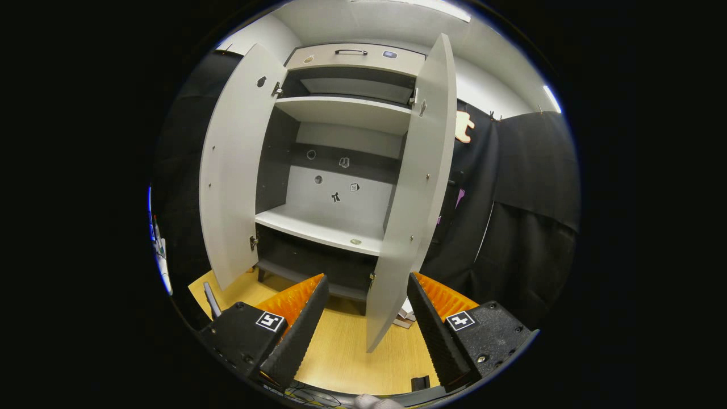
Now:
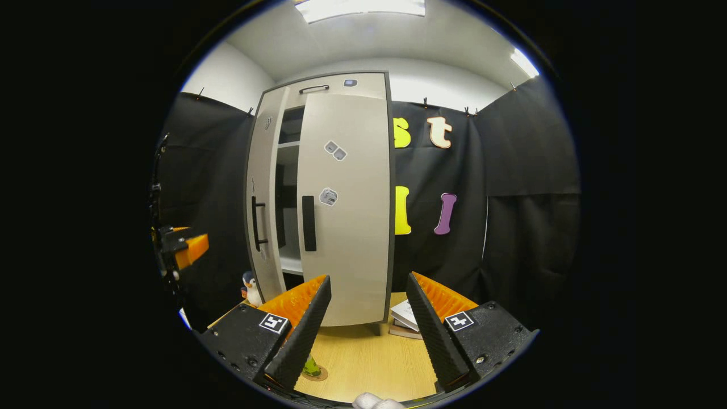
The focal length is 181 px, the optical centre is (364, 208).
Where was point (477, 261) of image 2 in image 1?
[468, 261]
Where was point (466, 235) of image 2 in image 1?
[464, 233]
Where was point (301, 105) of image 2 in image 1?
[334, 64]
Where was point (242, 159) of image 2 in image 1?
hidden
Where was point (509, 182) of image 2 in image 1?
[519, 190]
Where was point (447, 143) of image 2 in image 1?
[467, 138]
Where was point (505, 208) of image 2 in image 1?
[508, 217]
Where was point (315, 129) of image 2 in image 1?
moved
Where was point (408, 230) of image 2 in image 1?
hidden
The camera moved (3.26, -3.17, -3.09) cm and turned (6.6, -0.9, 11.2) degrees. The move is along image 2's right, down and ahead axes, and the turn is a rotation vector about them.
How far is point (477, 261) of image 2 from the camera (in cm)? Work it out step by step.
Same point in image 1: (468, 261)
Lens distortion: too large to triangulate
Depth ≈ 103.2 cm
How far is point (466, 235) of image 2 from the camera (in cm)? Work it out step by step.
Same point in image 1: (464, 233)
Lens distortion: too large to triangulate
Depth ≈ 101.0 cm
